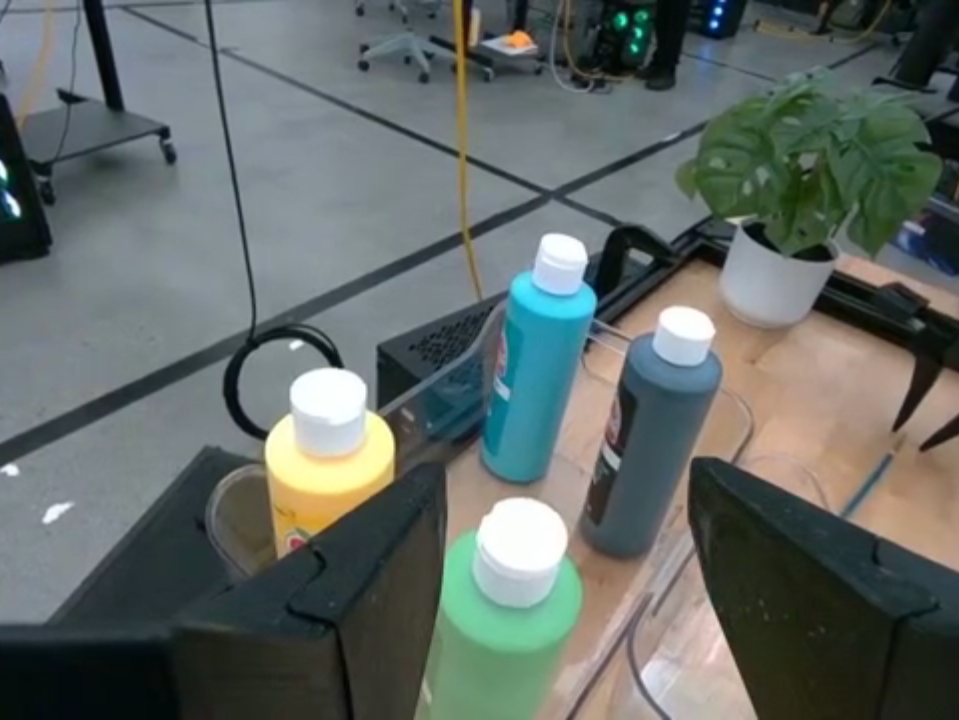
When shrinking the frame from the left edge only, which survives the crop longest, the green bottle at (512, 583) or the yellow bottle at (330, 443)?

the green bottle

Would packing the yellow bottle at (330, 443) away shrink the tally of items left of the gripper in the camera's view?

yes

Using the usual image convention with the origin at the top-left corner, which has a smaller row index: the green bottle at (512, 583) or the yellow bottle at (330, 443)?

the yellow bottle

